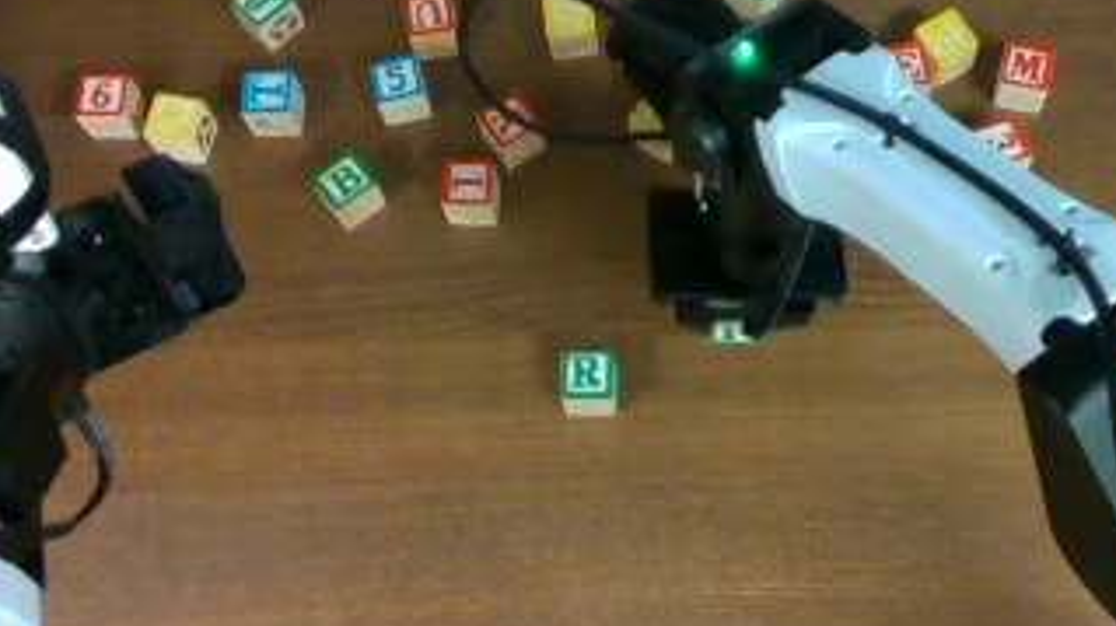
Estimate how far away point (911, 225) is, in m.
0.588
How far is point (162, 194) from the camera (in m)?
0.665
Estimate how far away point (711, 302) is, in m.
0.818
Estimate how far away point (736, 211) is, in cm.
75.9
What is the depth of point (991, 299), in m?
0.554
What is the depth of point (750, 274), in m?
0.803
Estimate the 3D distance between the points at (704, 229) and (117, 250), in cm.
28.3
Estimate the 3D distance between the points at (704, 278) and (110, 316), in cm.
29.6
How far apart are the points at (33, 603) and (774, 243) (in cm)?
39.1
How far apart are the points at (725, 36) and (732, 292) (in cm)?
14.3
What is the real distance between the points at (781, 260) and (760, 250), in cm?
1.9
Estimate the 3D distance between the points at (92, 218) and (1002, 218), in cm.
35.8
